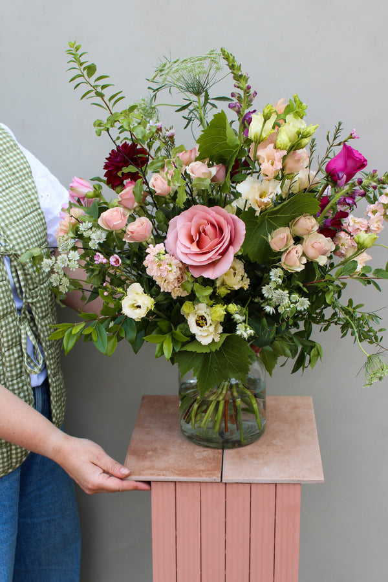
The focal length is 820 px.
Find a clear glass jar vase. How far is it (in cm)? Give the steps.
Pixel: (224, 410)
Edges: (180, 425), (265, 398)
Span in pixels = √((265 - 180)² + (425 - 398)²) = 89 px
True span ≈ 16.2 cm
Depth = focal length · true span / span in pixels = 820 · 16.2 / 89 = 149.3 cm
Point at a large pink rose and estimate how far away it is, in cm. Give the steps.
Pixel: (205, 239)
Edges: (165, 238), (243, 240)
Span in pixels = √((243 - 165)² + (240 - 238)²) = 78 px
True span ≈ 11.8 cm
Depth = focal length · true span / span in pixels = 820 · 11.8 / 78 = 124.1 cm
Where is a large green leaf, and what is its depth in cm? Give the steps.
Pixel: (217, 363)
Edges: (180, 372), (253, 354)
Span in pixels = √((253 - 180)² + (372 - 354)²) = 75 px
True span ≈ 12.3 cm
Depth = focal length · true span / span in pixels = 820 · 12.3 / 75 = 134.5 cm
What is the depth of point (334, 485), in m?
1.874
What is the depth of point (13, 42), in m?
1.765
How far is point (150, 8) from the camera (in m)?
1.708
